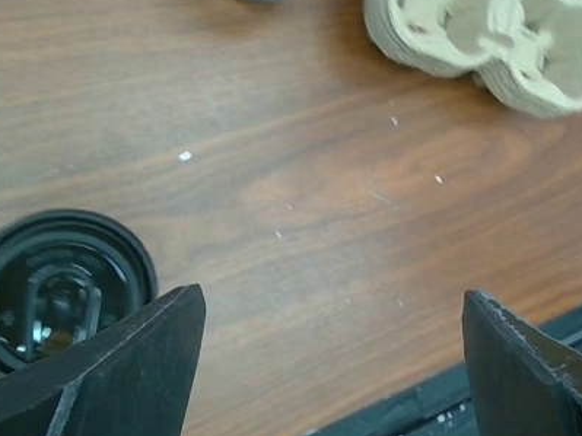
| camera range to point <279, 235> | 43.6 centimeters. |
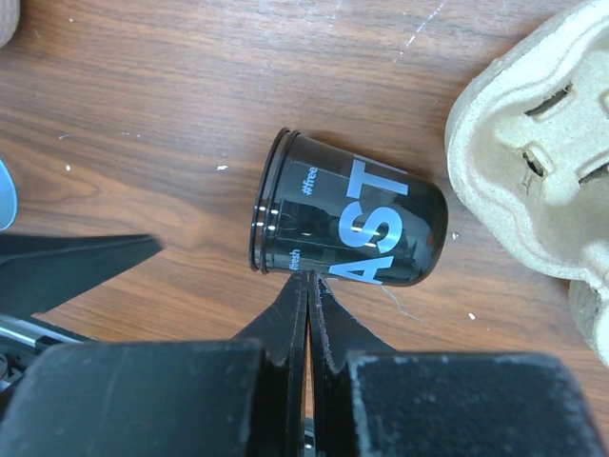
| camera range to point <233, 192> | 28.6 centimeters. |
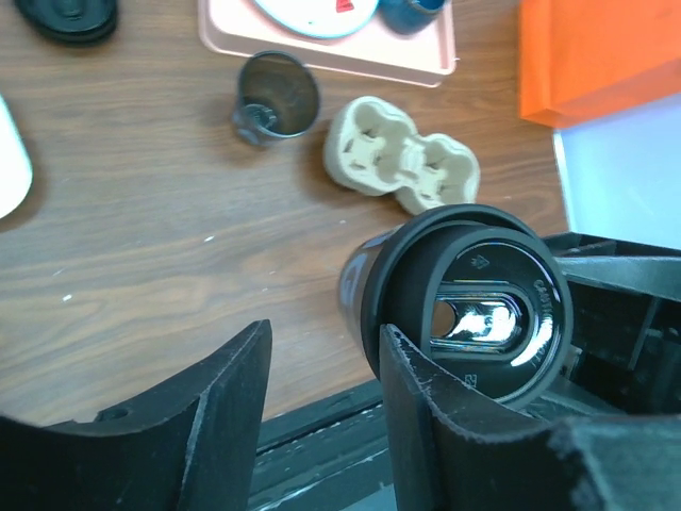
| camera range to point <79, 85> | 42.1 centimeters. |
